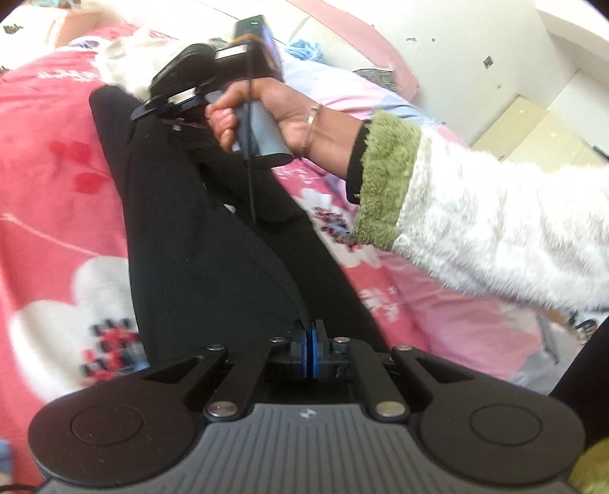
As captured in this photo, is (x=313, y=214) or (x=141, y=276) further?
(x=313, y=214)

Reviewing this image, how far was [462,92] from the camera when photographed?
136.0 cm

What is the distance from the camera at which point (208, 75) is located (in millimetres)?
234

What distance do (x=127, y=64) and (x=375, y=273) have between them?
2.341ft

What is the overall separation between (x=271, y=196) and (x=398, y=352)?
357 mm

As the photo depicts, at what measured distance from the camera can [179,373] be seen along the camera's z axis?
7.7cm

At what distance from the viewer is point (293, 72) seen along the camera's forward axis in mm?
591

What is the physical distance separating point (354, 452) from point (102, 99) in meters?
0.482

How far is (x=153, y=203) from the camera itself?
0.245 meters

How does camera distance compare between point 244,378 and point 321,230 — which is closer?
point 244,378

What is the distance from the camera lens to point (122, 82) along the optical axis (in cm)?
39.4

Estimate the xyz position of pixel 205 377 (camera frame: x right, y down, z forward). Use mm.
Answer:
(-29, 34, 74)

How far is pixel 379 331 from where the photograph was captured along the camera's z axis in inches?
14.44

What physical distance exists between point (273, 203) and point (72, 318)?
305mm

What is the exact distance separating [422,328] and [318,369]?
388 millimetres

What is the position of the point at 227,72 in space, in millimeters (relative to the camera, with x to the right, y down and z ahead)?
(-79, -188, 231)

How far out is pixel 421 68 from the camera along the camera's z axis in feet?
4.057

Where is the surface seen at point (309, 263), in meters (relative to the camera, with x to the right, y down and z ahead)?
(0.003, 0.006, 0.369)

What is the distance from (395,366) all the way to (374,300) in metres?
0.355

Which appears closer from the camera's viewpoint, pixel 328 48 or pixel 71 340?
pixel 71 340

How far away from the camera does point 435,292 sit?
41.7 cm

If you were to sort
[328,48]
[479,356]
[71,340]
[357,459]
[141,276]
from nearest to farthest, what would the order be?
[357,459] < [71,340] < [141,276] < [479,356] < [328,48]

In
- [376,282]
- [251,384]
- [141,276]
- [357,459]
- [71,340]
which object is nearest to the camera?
[357,459]
